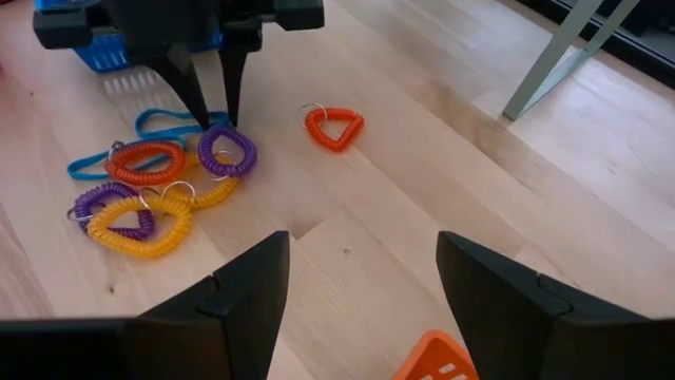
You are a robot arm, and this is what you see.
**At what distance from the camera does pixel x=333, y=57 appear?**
Looks like 36.4cm.

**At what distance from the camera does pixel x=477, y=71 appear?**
Looks like 38.4cm.

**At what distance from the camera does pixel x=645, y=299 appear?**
Looks like 26.2cm.

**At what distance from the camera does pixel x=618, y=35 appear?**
Looks like 44.5cm.

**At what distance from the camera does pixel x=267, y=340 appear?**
Looks like 8.2cm.

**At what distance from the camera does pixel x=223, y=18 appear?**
Looks like 21.7cm.

